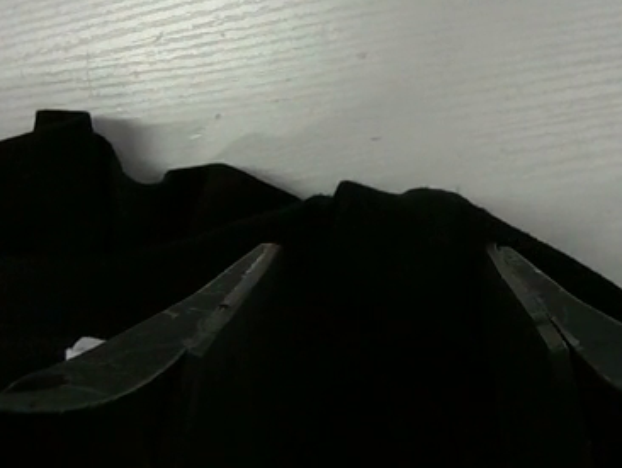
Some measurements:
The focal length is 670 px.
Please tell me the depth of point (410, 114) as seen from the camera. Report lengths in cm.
20.0 cm
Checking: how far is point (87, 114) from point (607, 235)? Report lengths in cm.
15.9 cm
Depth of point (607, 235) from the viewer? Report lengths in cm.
19.7 cm
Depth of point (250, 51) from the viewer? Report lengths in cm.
20.5 cm
